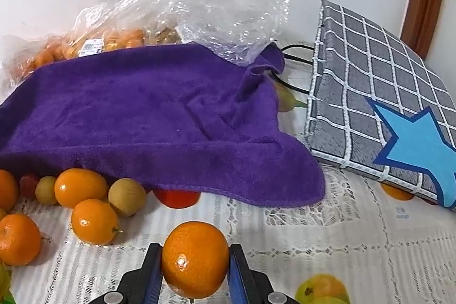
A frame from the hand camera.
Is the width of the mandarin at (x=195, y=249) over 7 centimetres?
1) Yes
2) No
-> 2) No
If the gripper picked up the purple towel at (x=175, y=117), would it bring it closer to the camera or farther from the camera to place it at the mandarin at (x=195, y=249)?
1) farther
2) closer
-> 2) closer
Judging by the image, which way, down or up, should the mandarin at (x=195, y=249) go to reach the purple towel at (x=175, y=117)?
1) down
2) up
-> 2) up
